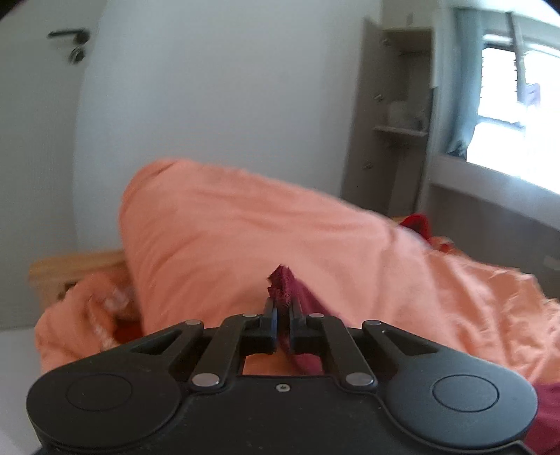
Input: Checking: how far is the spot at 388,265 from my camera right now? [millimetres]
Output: Its depth is about 502 millimetres.
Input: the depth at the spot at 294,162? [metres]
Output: 1.501 metres.
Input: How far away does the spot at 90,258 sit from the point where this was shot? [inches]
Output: The camera is 15.8 inches from the spot at 90,258.
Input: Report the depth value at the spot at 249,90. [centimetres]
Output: Approximately 114.8 centimetres.
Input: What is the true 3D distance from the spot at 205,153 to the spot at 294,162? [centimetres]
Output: ~55.8 centimetres
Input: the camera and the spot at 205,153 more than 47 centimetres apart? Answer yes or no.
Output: Yes
